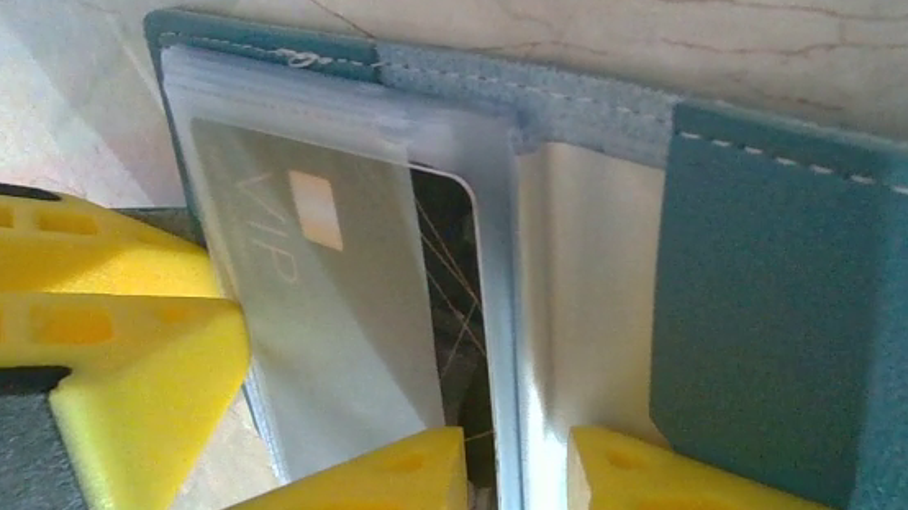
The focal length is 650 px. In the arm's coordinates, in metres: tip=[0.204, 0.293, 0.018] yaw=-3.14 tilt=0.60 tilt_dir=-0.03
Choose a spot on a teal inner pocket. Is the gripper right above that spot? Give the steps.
Teal inner pocket: pixel (777, 314)
Spot straight below the gripper: (517, 460)
Error right in the picture ≈ 0.030 m
Error up in the picture ≈ 0.035 m
Picture right, in the arm's axes = (cos(yaw), sin(yaw)) = (cos(-3.14), sin(-3.14)) = (-1.000, -0.002)
Picture up, in the arm's axes = (-sin(yaw), cos(yaw)) = (0.002, -1.000)
Move = error right * picture right + error up * picture up = 0.030 * (-1.000, -0.002) + 0.035 * (0.002, -1.000) = (-0.030, -0.035) m
New position = tip + move = (0.204, 0.293) + (-0.030, -0.035) = (0.174, 0.258) m
Distance to move = sqrt((-0.030)^2 + (-0.035)^2) = 0.046 m
Lined up (within 0.02 m)? 0.046 >= 0.02, so no
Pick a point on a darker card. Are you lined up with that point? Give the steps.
Darker card: pixel (446, 297)
Spot straight below the gripper: (517, 460)
Error right in the picture ≈ -0.009 m
Error up in the picture ≈ 0.026 m
Picture right, in the arm's axes = (cos(yaw), sin(yaw)) = (cos(-3.14), sin(-3.14)) = (-1.000, -0.002)
Picture up, in the arm's axes = (-sin(yaw), cos(yaw)) = (0.002, -1.000)
Move = error right * picture right + error up * picture up = -0.009 * (-1.000, -0.002) + 0.026 * (0.002, -1.000) = (0.009, -0.026) m
New position = tip + move = (0.204, 0.293) + (0.009, -0.026) = (0.213, 0.267) m
Distance to move = sqrt(0.009^2 + (-0.026)^2) = 0.028 m
Lined up (within 0.02 m)? 0.028 >= 0.02, so no
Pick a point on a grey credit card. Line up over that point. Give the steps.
Grey credit card: pixel (318, 264)
Spot straight below the gripper: (517, 460)
Error right in the picture ≈ -0.032 m
Error up in the picture ≈ 0.024 m
Picture right, in the arm's axes = (cos(yaw), sin(yaw)) = (cos(-3.14), sin(-3.14)) = (-1.000, -0.002)
Picture up, in the arm's axes = (-sin(yaw), cos(yaw)) = (0.002, -1.000)
Move = error right * picture right + error up * picture up = -0.032 * (-1.000, -0.002) + 0.024 * (0.002, -1.000) = (0.032, -0.024) m
New position = tip + move = (0.204, 0.293) + (0.032, -0.024) = (0.236, 0.269) m
Distance to move = sqrt(0.032^2 + (-0.024)^2) = 0.040 m
Already lined up (within 0.02 m)? 0.040 >= 0.02, so no
